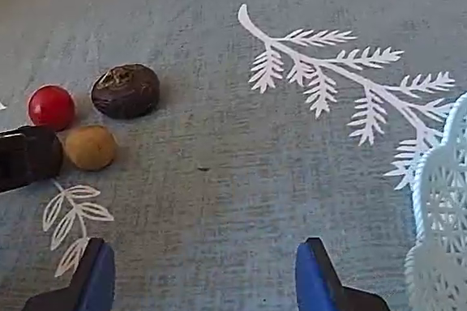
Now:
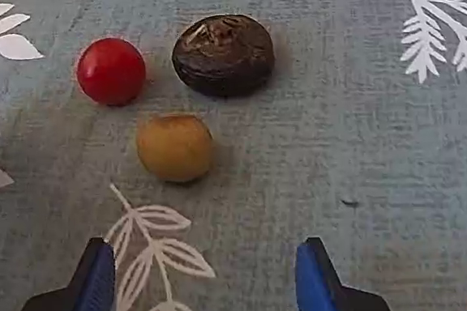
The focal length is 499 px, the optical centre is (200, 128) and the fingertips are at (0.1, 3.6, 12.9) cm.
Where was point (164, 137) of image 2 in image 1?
[79, 137]
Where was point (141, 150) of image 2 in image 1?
[66, 149]
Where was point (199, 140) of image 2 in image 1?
[104, 139]
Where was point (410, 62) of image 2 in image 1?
[256, 82]
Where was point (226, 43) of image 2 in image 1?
[124, 81]
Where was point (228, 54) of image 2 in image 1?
[125, 87]
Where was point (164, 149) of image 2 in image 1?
[80, 144]
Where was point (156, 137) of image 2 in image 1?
[75, 137]
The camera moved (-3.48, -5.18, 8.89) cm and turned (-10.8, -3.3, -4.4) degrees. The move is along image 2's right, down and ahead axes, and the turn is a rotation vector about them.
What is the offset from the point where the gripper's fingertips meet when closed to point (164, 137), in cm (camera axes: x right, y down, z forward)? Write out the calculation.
Same point in image 1: (79, 137)
Lens distortion: small
Without the rotation = (79, 137) rotated by (10.8, 3.3, 4.4) degrees = (111, 34)
Parallax in y = 34 − 137 = -103 px
Pixels from centre = 34 − 128 = -94 px
Depth = (focal length × move down − pixels from centre × move ahead) ÷ parallax = (499 × (-5.18) − (-94) × 8.89) ÷ (-103) = (-2584.82 − (-835.66)) ÷ (-103) = -1749.16 ÷ (-103) = 17.0 cm
Right of the camera = (x − centre x) × depth ÷ focal length = (164 − 200) × 17.0 ÷ 499 = -1.2 cm
Down from the camera = (y − centre y) × depth ÷ focal length = (137 − 128) × 17.0 ÷ 499 = 0.3 cm
From the fingertips = (right, down, depth) − fingertips = (-1.2, 0.3, 17.0) − (0.1, 3.6, 12.9) = (-1.3, -3.3, 4.1) cm
Between the fingers? no
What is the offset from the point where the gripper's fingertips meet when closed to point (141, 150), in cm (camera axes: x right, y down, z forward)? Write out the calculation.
Same point in image 1: (66, 149)
Lens distortion: small
Without the rotation = (66, 149) rotated by (10.8, 3.3, 4.4) degrees = (97, 46)
Parallax in y = 46 − 150 = -104 px
Pixels from centre = 46 − 128 = -82 px
Depth = (focal length × move down − pixels from centre × move ahead) ÷ parallax = (499 × (-5.18) − (-82) × 8.89) ÷ (-104) = (-2584.82 − (-728.98)) ÷ (-104) = -1855.84 ÷ (-104) = 17.8 cm
Right of the camera = (x − centre x) × depth ÷ focal length = (141 − 200) × 17.8 ÷ 499 = -2.1 cm
Down from the camera = (y − centre y) × depth ÷ focal length = (150 − 128) × 17.8 ÷ 499 = 0.8 cm
From the fingertips = (right, down, depth) − fingertips = (-2.1, 0.8, 17.8) − (0.1, 3.6, 12.9) = (-2.2, -2.8, 4.9) cm
Between the fingers? no
